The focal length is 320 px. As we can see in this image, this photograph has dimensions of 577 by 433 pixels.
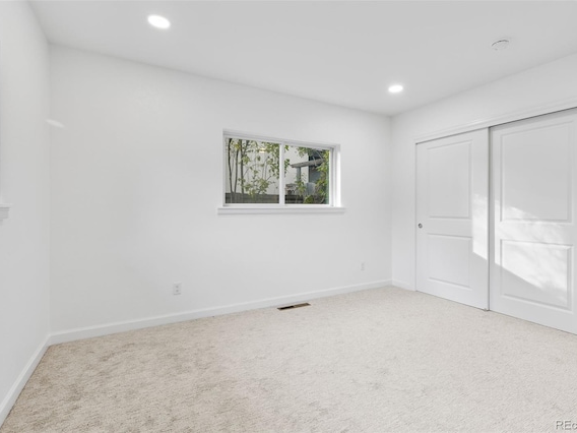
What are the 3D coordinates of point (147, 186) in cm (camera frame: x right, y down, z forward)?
(-131, -28, 298)

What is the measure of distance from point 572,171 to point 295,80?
2712 mm

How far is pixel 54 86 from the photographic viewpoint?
104 inches

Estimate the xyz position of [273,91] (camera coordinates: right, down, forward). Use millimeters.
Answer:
(-166, -1427, 3626)

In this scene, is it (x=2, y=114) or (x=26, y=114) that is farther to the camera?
(x=26, y=114)

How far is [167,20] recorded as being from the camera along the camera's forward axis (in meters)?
2.33

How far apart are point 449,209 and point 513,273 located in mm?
973

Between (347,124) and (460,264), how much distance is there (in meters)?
2.24

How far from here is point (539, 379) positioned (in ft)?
6.52

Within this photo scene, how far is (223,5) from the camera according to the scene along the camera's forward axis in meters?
2.15

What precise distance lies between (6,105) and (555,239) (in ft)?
13.9

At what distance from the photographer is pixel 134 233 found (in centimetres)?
293

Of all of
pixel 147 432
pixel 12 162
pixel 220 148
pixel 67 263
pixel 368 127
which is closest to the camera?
pixel 147 432

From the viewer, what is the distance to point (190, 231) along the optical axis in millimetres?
3174

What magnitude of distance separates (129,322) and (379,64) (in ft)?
10.9

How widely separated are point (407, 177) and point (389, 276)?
1452mm

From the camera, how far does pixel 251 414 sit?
170cm

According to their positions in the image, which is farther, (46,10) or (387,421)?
(46,10)

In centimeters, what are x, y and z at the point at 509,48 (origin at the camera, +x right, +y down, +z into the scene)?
(185, -141, 260)

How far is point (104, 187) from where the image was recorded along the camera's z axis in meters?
2.80

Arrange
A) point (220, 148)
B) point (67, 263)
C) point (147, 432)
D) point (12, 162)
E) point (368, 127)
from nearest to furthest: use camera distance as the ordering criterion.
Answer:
1. point (147, 432)
2. point (12, 162)
3. point (67, 263)
4. point (220, 148)
5. point (368, 127)

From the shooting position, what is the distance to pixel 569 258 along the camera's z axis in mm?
2765
